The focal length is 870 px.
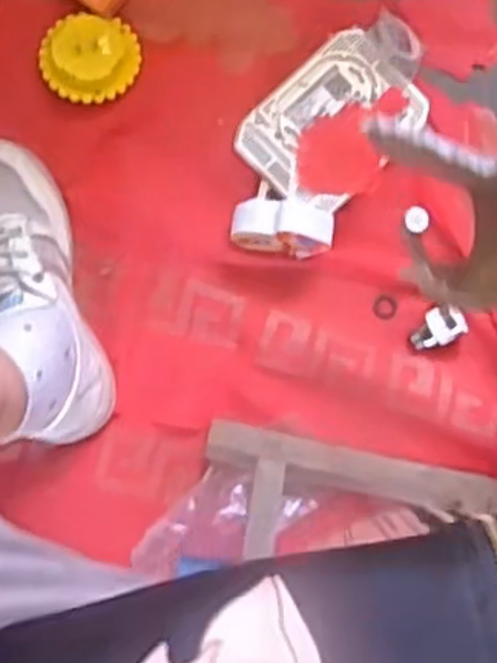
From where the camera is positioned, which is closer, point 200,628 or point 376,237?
point 200,628

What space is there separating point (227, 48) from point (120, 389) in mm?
298

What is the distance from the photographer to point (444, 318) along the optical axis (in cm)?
72.9

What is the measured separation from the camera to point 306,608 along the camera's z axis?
26.5 centimetres

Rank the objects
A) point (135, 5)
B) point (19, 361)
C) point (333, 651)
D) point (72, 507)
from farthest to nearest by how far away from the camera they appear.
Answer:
point (72, 507) > point (135, 5) > point (19, 361) > point (333, 651)

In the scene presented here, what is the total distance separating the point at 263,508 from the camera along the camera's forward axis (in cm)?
73.0

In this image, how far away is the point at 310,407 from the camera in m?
0.764

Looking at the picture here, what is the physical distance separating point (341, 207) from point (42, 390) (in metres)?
0.267

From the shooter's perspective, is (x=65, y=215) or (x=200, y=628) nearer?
(x=200, y=628)

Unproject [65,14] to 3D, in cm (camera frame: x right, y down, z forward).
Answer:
(-15.0, -25.8, 69.9)

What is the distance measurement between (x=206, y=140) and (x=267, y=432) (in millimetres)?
247

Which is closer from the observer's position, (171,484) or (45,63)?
(45,63)

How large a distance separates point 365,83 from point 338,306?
0.192 meters

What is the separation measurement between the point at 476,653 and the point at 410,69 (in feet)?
1.766

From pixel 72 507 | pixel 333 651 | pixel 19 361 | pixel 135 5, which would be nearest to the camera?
pixel 333 651

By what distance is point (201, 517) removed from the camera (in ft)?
2.547

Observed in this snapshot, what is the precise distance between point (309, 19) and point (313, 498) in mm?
412

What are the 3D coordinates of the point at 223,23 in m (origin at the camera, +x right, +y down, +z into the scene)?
(-0.023, -0.258, 0.706)

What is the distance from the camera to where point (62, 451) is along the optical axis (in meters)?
0.776

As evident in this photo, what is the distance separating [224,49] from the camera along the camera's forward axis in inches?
27.93

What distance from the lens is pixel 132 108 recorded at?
709 millimetres

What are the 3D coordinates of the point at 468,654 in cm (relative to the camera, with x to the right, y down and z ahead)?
(5.9, 8.3, 24.5)

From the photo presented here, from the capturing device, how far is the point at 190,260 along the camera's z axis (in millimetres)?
739
